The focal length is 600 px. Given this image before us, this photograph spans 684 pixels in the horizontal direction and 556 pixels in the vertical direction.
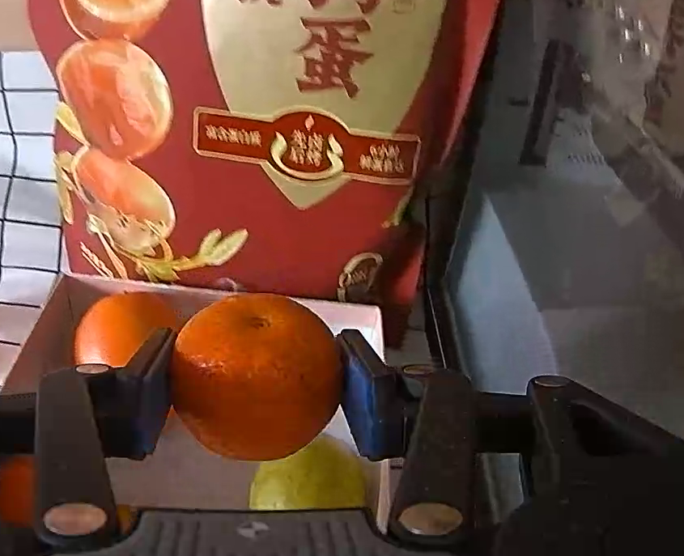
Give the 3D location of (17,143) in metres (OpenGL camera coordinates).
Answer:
(-0.257, 0.103, -0.422)

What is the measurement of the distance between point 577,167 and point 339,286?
0.560 ft

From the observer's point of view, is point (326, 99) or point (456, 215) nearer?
point (326, 99)

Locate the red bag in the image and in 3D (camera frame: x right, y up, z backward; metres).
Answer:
(272, 19), at (-0.031, 0.123, -0.268)

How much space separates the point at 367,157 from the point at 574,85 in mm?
144

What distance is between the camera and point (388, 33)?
0.271 metres

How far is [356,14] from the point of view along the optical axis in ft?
0.869

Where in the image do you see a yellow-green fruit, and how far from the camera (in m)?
[308,476], 0.277 m

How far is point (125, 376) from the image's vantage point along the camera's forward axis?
0.328 ft

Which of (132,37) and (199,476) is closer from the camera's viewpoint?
(132,37)

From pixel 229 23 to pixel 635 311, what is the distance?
0.242m

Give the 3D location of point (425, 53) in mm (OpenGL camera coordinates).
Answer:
(43, 107, -278)

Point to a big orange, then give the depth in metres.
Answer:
(122,334), 0.306 metres

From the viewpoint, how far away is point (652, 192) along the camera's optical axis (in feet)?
0.886

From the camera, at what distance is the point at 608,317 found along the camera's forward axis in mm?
274

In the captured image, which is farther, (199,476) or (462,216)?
(462,216)

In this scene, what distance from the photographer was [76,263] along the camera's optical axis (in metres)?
0.421

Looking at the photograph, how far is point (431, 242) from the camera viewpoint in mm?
391

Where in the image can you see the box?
(369, 326)

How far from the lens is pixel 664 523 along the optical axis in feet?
0.187

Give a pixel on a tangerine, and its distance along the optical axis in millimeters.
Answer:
[253,387], 115 millimeters

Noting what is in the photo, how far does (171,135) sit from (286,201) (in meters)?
0.072
